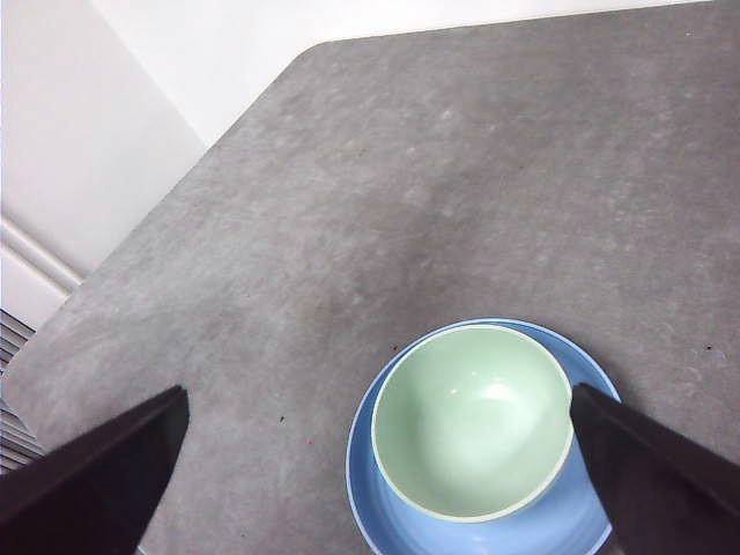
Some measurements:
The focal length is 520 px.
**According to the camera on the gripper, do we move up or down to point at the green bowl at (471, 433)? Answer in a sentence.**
Shift down.

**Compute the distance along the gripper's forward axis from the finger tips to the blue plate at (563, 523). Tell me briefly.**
Approx. 0.150 m.

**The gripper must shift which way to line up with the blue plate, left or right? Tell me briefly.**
Confirmed: right.

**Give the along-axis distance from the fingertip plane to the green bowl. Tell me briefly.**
Something like 0.216 m.

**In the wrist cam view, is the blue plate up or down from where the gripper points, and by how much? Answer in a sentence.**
Offset is 0.196 m down.

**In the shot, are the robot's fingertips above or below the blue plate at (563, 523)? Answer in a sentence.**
In the shot, the robot's fingertips are above the blue plate at (563, 523).

